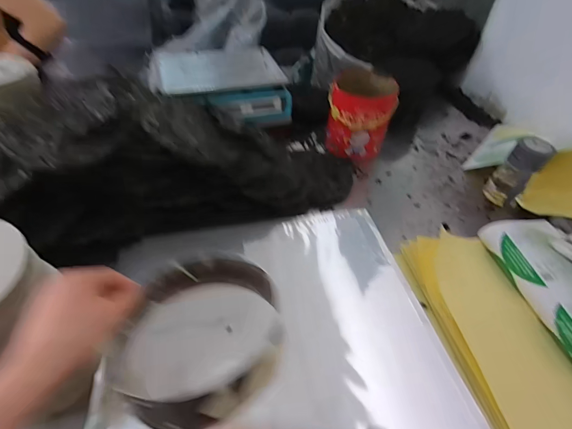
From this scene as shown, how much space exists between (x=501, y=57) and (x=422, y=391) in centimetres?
123.6

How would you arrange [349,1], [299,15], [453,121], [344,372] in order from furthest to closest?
[299,15] → [349,1] → [453,121] → [344,372]

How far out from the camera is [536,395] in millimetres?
539

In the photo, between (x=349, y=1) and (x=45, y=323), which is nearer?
(x=45, y=323)

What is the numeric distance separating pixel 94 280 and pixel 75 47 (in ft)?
7.312

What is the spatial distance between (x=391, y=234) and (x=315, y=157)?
1.028ft

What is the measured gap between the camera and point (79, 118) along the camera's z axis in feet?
1.644

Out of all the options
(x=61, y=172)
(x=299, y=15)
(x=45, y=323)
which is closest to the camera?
(x=45, y=323)

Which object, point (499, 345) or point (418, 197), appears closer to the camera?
point (499, 345)

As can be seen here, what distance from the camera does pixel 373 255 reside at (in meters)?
0.639

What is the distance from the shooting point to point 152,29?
201.7cm

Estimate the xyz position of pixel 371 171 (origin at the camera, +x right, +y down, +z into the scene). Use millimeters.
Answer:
(240, -121, 881)

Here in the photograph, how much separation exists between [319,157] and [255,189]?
31.4 centimetres

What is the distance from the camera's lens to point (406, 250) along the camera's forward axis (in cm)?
64.5

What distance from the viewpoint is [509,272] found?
642 millimetres

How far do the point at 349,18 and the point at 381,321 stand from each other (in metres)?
1.176

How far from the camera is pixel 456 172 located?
35.86 inches

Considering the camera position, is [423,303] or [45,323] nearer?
[45,323]

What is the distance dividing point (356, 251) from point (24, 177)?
588mm

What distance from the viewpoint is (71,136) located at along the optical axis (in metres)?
0.477

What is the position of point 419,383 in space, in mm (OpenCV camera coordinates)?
(219, 279, 520)

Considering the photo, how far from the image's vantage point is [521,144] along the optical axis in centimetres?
75.4

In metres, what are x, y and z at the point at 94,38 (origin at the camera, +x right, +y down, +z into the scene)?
(-1.174, -1.077, 1.929)
